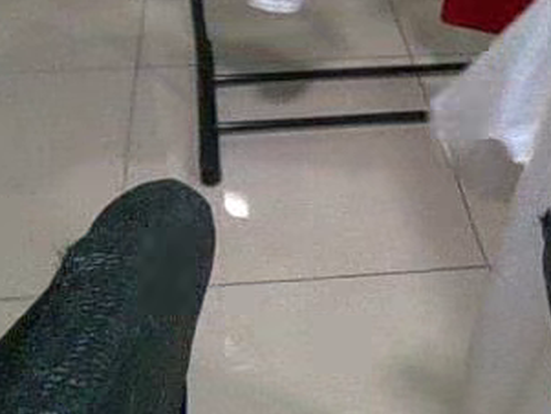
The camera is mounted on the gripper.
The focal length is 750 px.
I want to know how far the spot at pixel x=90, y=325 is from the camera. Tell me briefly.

The estimated depth of the spot at pixel x=90, y=325 from the camera is 2.7 in.

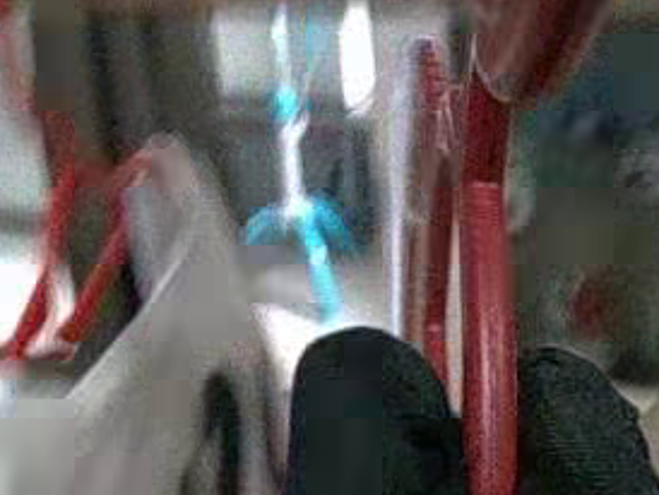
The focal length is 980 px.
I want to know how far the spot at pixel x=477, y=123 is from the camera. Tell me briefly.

The estimated depth of the spot at pixel x=477, y=123 from the camera is 2.8 in.

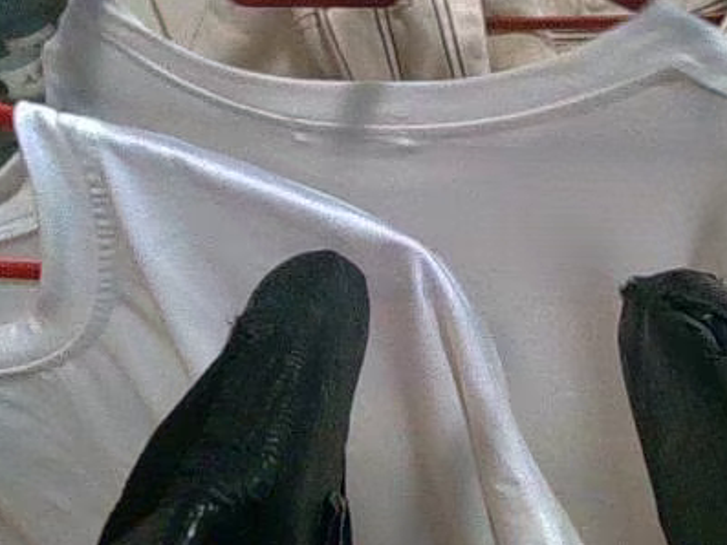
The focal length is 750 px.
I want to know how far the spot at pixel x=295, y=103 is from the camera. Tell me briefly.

The estimated depth of the spot at pixel x=295, y=103 from the camera is 11.2 in.

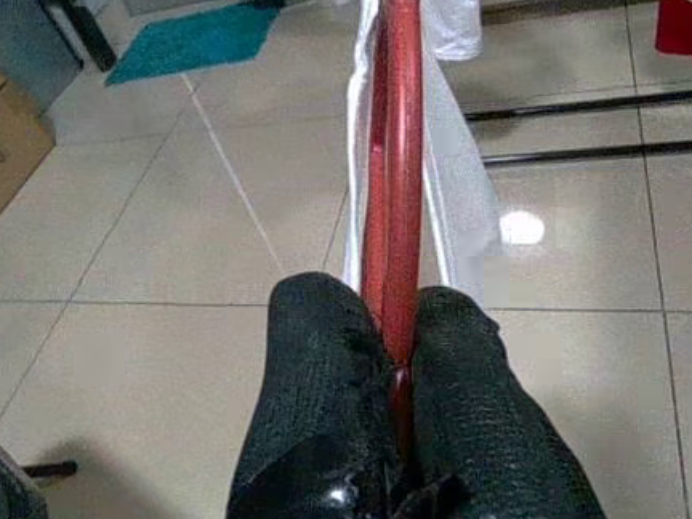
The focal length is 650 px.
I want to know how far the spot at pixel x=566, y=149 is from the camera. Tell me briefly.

The estimated depth of the spot at pixel x=566, y=149 from the camera is 45.6 in.

